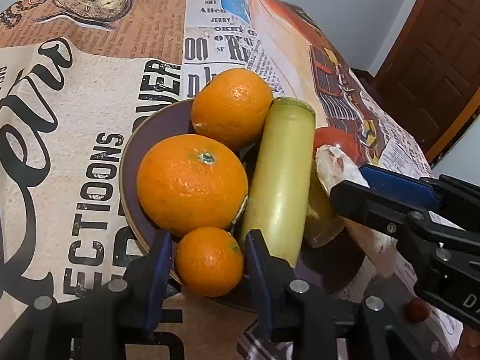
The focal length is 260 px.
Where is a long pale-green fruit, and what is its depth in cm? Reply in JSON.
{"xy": [282, 178], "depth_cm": 14.0}
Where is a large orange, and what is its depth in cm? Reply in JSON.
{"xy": [192, 187], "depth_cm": 12.6}
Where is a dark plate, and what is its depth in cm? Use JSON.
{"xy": [131, 149], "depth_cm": 17.1}
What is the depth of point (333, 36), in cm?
144.3
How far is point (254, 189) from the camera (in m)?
0.144
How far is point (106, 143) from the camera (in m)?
0.195
